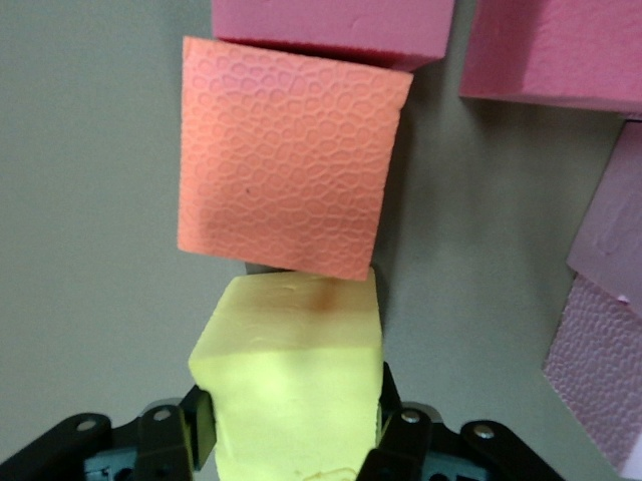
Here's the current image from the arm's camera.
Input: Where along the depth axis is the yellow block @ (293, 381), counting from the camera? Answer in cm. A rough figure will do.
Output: Around 12 cm.
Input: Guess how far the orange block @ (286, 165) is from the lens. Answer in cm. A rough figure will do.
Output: The depth is 11 cm.
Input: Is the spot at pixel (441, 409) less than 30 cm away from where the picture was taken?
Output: yep
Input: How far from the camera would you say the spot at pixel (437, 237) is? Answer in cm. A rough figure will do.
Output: About 18 cm from the camera.
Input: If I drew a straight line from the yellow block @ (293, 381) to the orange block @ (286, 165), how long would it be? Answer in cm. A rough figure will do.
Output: Roughly 7 cm in a straight line.
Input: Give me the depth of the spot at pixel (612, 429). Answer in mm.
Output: About 150 mm from the camera.
